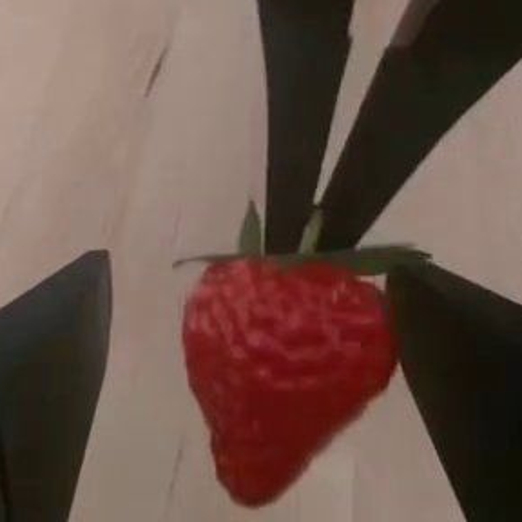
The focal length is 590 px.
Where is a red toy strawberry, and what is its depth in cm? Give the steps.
Pixel: (289, 343)
Edges: (183, 338), (381, 391)
Size in the image = √((381 - 183)² + (391 - 338)²) = 205 px
Real size ≈ 3.0 cm
Distance from the camera = focal length × real size / size in the image = 590 × 3.0 / 205 = 8.6 cm
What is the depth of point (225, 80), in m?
0.268
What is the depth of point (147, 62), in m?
0.270
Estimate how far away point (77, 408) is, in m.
0.090
